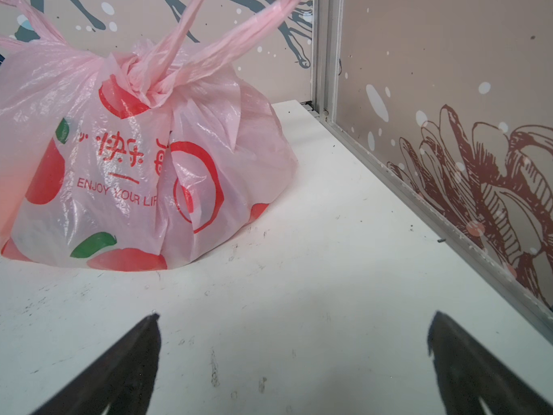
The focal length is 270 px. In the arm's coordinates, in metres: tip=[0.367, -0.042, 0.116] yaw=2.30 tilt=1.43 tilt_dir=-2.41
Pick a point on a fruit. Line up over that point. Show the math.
Fruit: at (118, 260)
Where the gripper would land: below the image
Offset right in the image ≈ -0.127 m
Offset up in the image ≈ 0.079 m
Image right, in the arm's axes = (cos(yaw), sin(yaw)) = (cos(2.30), sin(2.30)) = (-0.666, 0.746)
Image up, in the arm's axes = (-sin(yaw), cos(yaw)) = (-0.746, -0.666)
Move = offset right × image right + offset up × image up = -0.127 × (-0.666, 0.746) + 0.079 × (-0.746, -0.666) = (0.026, -0.147) m
Target = tip + move = (0.367, -0.042) + (0.026, -0.147) = (0.393, -0.189) m
Length of the move = √(0.026² + (-0.147)²) = 0.149 m
Lined up before moving (within 0.02 m)? 0.149 ≥ 0.02, so no
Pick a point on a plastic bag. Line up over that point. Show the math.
Plastic bag: at (135, 154)
Where the gripper would land: below the image
Offset right in the image ≈ -0.104 m
Offset up in the image ≈ 0.103 m
Image right, in the arm's axes = (cos(yaw), sin(yaw)) = (cos(2.30), sin(2.30)) = (-0.666, 0.746)
Image up, in the arm's axes = (-sin(yaw), cos(yaw)) = (-0.746, -0.666)
Move = offset right × image right + offset up × image up = -0.104 × (-0.666, 0.746) + 0.103 × (-0.746, -0.666) = (-0.008, -0.146) m
Target = tip + move = (0.367, -0.042) + (-0.008, -0.146) = (0.359, -0.188) m
Length of the move = √((-0.008)² + (-0.146)²) = 0.146 m
Lined up before moving (within 0.02 m)? 0.146 ≥ 0.02, so no
